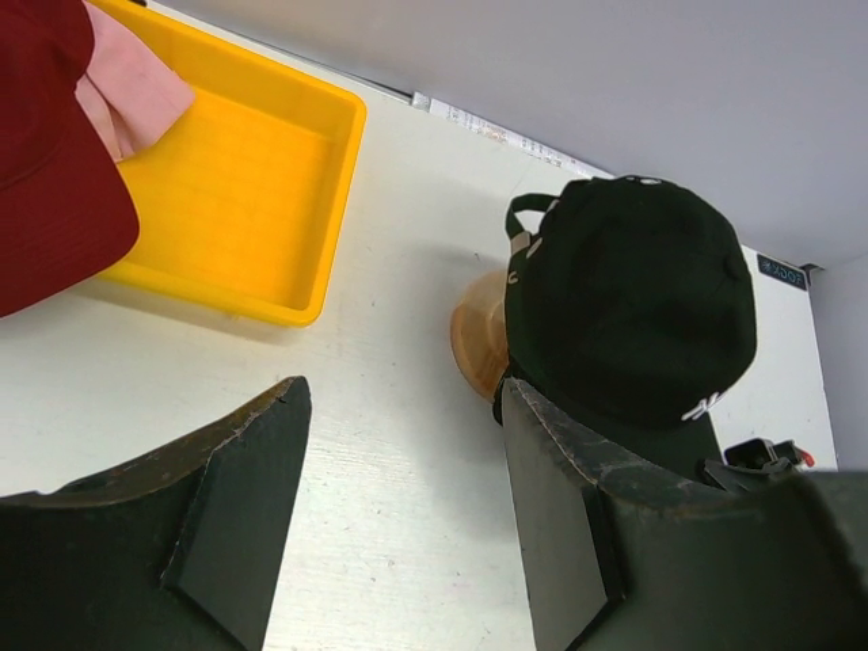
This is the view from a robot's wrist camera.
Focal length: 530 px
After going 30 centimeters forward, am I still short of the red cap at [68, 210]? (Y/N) N
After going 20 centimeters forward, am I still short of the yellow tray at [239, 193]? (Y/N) Y
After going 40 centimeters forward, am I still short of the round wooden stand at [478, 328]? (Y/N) N
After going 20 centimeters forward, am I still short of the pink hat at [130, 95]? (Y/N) Y
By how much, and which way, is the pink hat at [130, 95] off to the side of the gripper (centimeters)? left: 24.2
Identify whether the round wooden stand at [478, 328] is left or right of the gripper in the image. right
